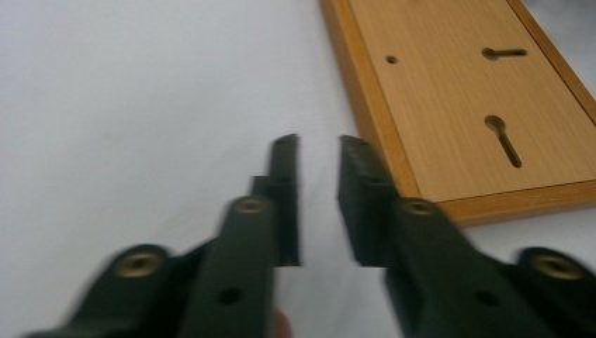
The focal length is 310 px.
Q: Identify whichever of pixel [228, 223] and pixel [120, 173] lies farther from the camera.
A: pixel [120, 173]
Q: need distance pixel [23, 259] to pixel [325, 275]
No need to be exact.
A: 121mm
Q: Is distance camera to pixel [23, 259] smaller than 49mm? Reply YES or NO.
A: NO
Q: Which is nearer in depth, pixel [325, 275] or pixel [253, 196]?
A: pixel [253, 196]
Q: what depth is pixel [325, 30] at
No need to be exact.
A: 196mm
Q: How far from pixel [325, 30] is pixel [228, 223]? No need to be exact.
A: 165mm
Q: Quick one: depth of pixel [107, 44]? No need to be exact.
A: 173mm
